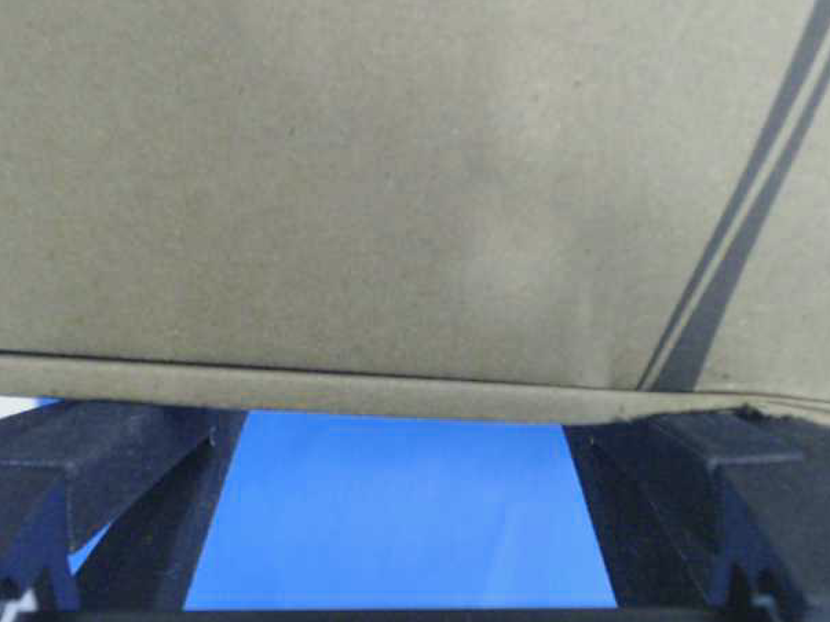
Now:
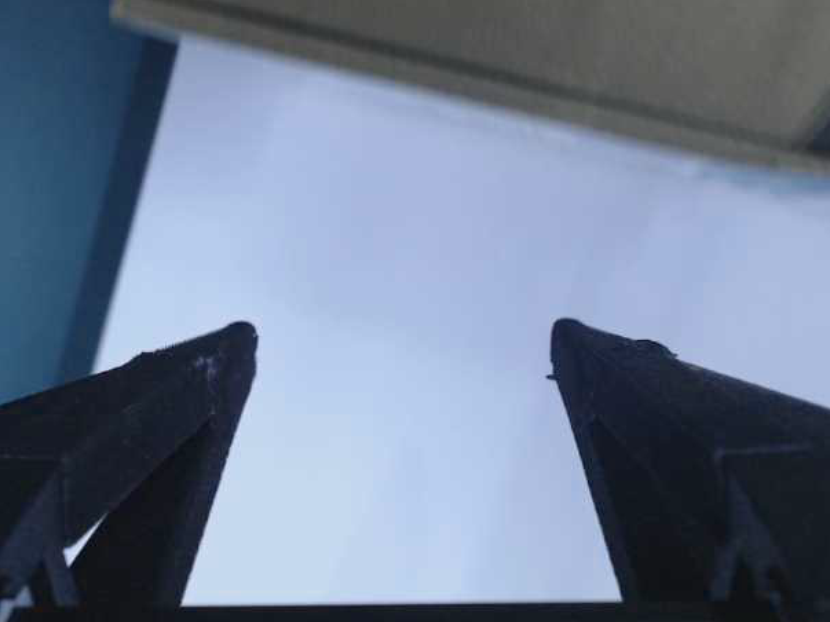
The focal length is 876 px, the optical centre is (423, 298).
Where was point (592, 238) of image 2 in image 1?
out of view
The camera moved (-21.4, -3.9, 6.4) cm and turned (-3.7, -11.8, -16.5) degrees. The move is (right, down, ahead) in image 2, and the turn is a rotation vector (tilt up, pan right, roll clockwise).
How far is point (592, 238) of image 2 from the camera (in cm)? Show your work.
Match in image 1: out of view, so can't triangulate
Depth: about 29.6 cm
